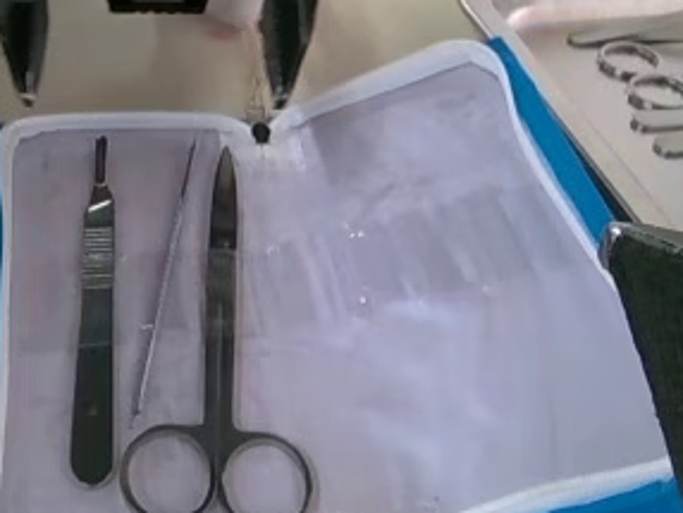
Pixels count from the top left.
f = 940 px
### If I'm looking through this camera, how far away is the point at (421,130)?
0.305 meters.

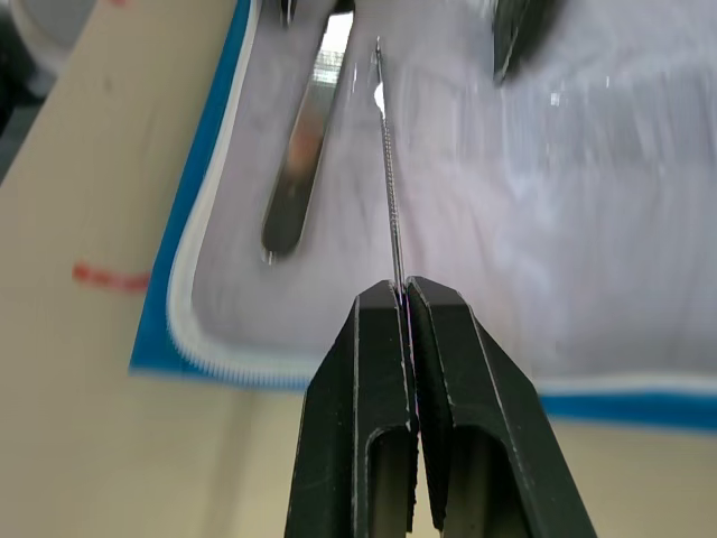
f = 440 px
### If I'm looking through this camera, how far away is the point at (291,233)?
0.118 meters.

